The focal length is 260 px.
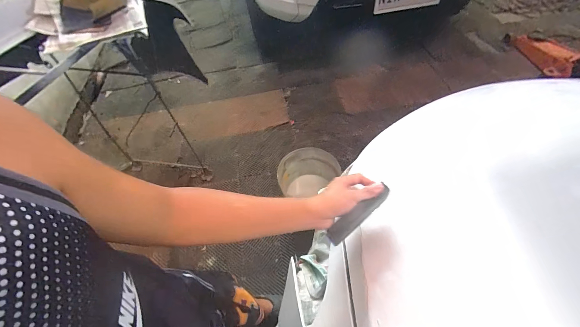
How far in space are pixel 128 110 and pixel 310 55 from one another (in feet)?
5.01

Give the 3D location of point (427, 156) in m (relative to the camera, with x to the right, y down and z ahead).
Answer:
(0.360, -0.019, 0.690)

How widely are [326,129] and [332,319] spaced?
1465mm

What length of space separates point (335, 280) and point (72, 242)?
17.58 inches

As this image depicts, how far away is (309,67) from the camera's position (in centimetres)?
212.2

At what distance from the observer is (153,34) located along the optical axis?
1.31 m

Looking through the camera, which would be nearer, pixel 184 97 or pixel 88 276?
pixel 88 276

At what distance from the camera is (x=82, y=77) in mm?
2010

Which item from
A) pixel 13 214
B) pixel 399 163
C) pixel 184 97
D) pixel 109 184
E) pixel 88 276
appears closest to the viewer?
pixel 13 214

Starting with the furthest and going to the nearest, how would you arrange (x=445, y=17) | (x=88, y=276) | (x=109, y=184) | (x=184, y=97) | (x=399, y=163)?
(x=184, y=97) > (x=445, y=17) > (x=399, y=163) > (x=109, y=184) > (x=88, y=276)

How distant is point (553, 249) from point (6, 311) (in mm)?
666

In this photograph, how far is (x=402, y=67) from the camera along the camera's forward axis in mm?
1857

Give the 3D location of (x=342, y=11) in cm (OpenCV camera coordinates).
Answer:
(31.1, -90.6, 156.8)

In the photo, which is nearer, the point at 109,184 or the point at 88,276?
the point at 88,276

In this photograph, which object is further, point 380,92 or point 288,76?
point 288,76

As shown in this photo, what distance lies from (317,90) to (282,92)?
0.27 meters

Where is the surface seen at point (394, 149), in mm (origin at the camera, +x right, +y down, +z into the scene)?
(303, -41, 765)

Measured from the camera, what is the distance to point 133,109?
213.4 centimetres

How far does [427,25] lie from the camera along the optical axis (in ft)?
5.21

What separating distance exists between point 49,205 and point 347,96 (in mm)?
1965

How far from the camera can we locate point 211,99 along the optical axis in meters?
2.11

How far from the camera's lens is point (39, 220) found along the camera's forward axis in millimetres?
172

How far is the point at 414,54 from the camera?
5.862ft
